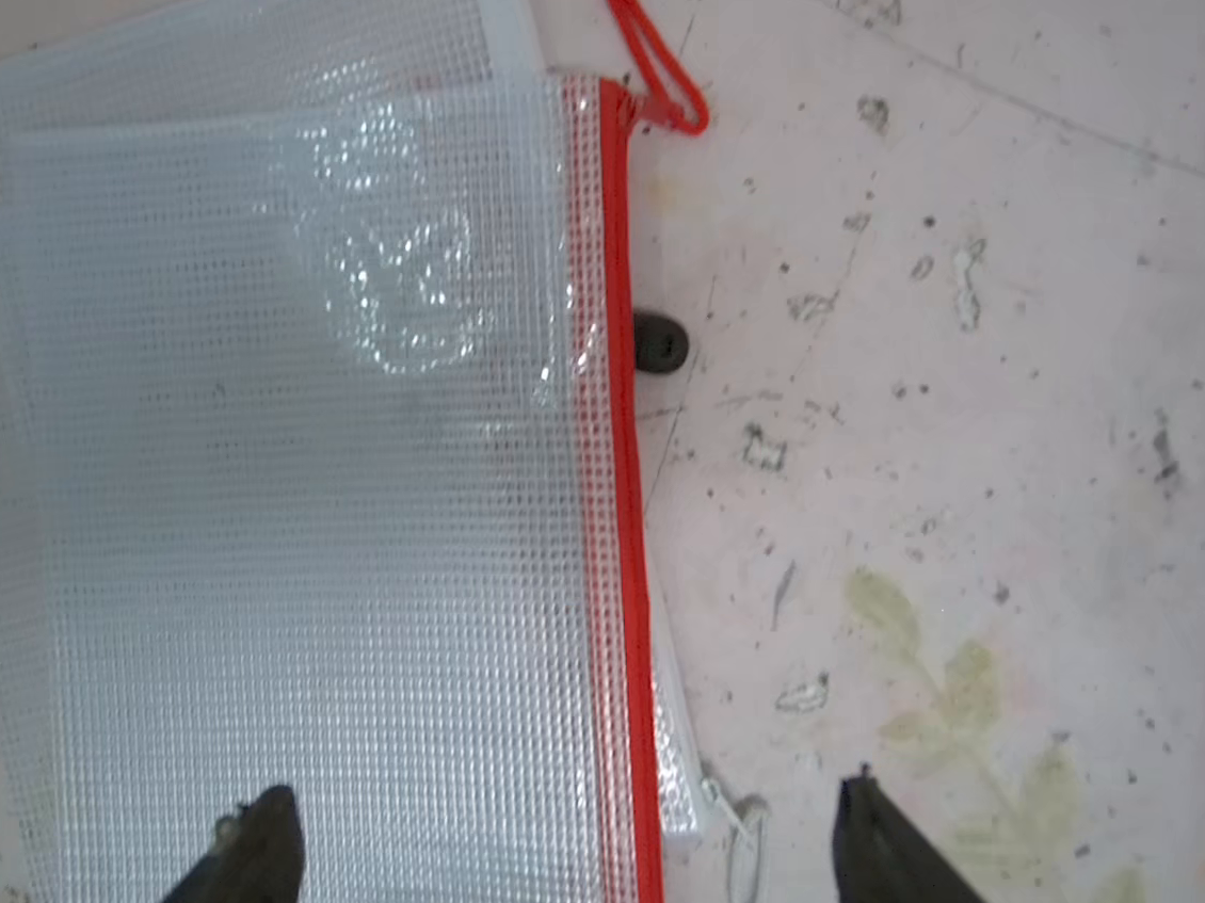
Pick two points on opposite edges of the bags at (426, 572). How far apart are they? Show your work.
Physical size ~ 17.0 cm
Edge pixels: (43, 591), (642, 562)
Size in the image = sqrt((642 - 43)**2 + (591 - 562)**2) = 600 px
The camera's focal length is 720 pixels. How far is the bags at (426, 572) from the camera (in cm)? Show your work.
Depth = focal length * physical size / size in the image = 720 * 17.0 / 600 = 20.4 cm
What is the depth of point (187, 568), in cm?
20.0
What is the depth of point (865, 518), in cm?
18.7
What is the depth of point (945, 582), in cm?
18.5
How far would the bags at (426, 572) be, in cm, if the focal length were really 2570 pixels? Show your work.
Depth = focal length * physical size / size in the image = 2570 * 17.0 / 600 = 72.8 cm
